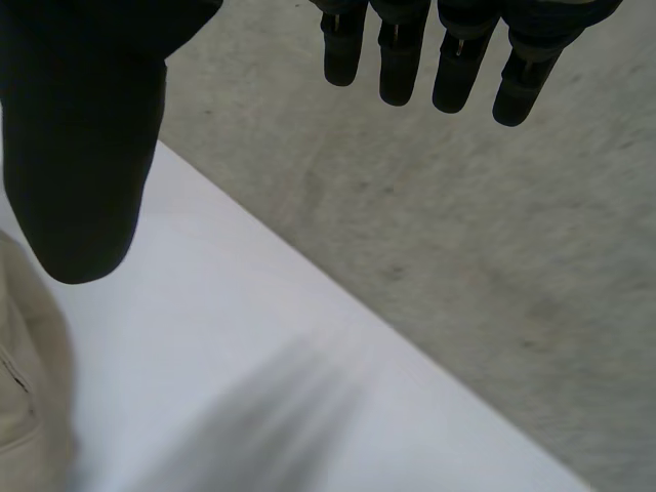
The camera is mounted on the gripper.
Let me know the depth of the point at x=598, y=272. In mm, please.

approx. 492 millimeters

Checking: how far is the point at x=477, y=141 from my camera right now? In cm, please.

approx. 52.7 centimeters

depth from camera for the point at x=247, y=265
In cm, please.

approx. 54.3 centimeters

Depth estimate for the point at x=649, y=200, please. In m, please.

approx. 0.459 meters

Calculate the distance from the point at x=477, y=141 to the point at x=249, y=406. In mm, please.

approx. 420 millimeters

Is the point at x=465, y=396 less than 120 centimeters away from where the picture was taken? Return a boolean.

true

